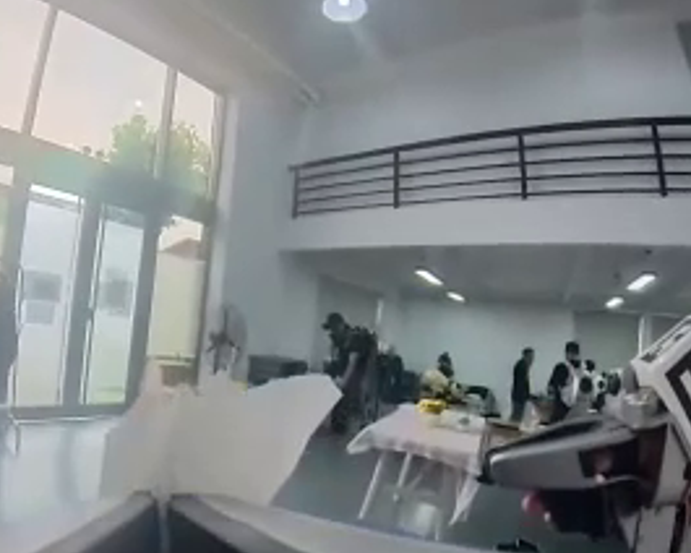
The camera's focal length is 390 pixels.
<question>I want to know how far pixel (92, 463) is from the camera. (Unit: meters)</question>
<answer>2.447</answer>
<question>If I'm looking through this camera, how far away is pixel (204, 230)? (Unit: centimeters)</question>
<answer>500.3</answer>
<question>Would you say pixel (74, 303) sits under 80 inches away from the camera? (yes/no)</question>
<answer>no</answer>
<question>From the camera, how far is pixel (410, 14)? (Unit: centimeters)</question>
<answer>504.5</answer>
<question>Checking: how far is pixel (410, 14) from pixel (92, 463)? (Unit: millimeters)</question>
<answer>6273</answer>
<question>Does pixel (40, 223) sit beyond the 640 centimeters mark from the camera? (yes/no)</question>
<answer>no</answer>
